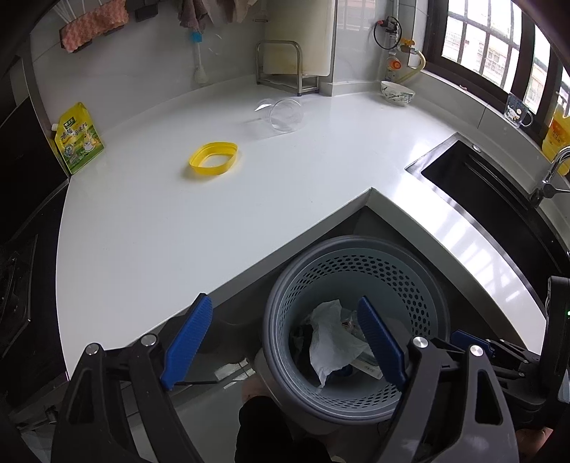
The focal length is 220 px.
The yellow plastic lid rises 16 mm from the countertop.
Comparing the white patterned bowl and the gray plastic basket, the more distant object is the white patterned bowl.
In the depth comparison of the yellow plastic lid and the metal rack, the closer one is the yellow plastic lid.
